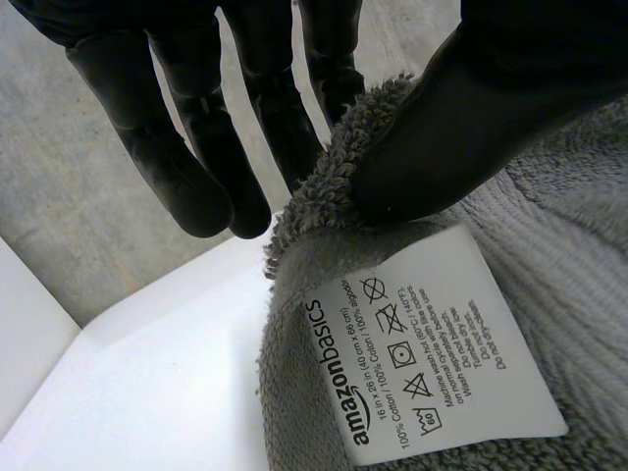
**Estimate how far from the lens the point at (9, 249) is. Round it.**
The point at (9, 249) sits about 47cm away.

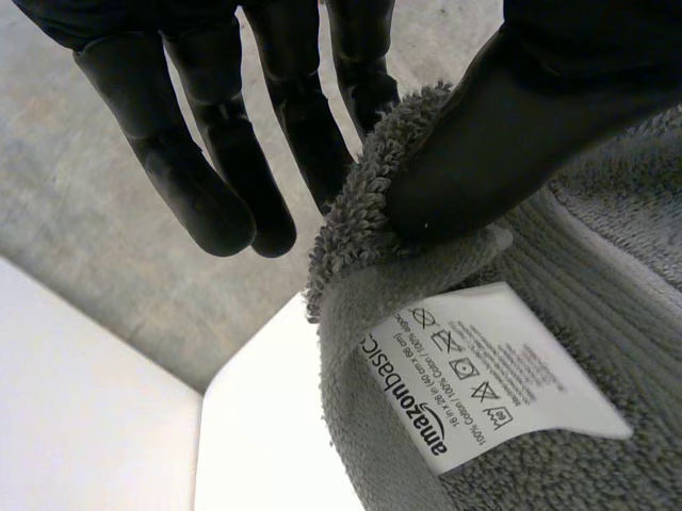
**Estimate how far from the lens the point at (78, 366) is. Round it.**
The point at (78, 366) sits about 49cm away.

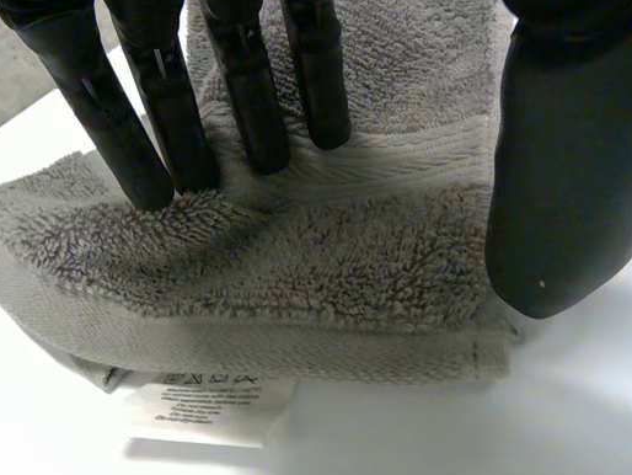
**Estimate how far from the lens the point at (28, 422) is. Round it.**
The point at (28, 422) sits about 29cm away.

